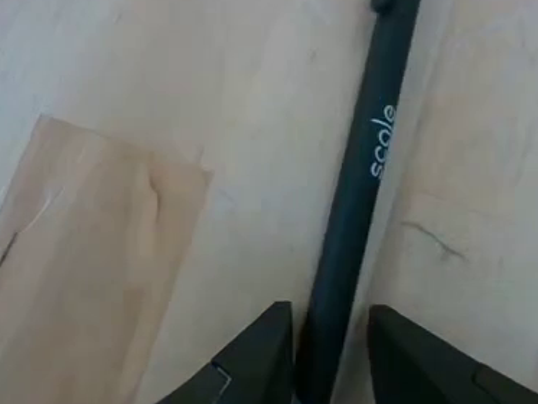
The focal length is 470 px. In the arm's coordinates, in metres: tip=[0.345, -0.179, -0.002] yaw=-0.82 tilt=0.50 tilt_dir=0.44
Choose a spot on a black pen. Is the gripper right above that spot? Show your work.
Black pen: pixel (356, 196)
Where the gripper would land: (331, 323)
Offset right in the image ≈ 0.002 m
Offset up in the image ≈ 0.027 m
Image right, in the arm's axes = (cos(yaw), sin(yaw)) = (cos(-0.82), sin(-0.82)) = (0.682, -0.731)
Image up, in the arm's axes = (-sin(yaw), cos(yaw)) = (0.731, 0.682)
Move = offset right × image right + offset up × image up = 0.002 × (0.682, -0.731) + 0.027 × (0.731, 0.682) = (0.021, 0.017) m
New position = tip + move = (0.345, -0.179) + (0.021, 0.017) = (0.366, -0.162) m
Distance to move = √(0.021² + 0.017²) = 0.027 m
Lined up (within 0.02 m)? 0.027 ≥ 0.02, so no
